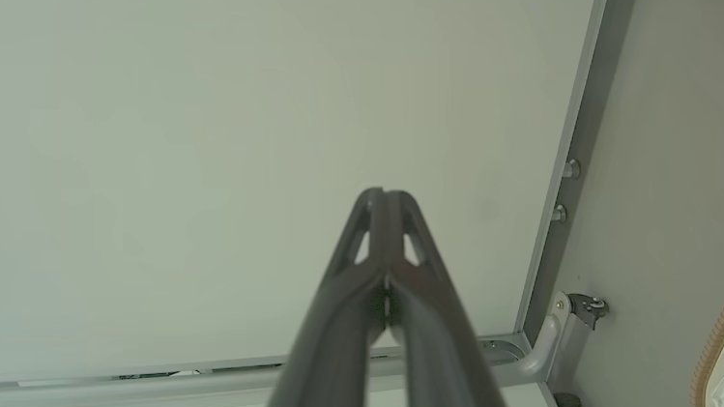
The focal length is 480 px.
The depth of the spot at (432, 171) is 81.0 centimeters.
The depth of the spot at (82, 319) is 91.6 centimeters.
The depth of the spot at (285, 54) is 67.9 centimeters.
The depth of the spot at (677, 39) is 61.6 centimeters.
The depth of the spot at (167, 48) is 65.8 centimeters.
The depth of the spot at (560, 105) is 75.7 centimeters.
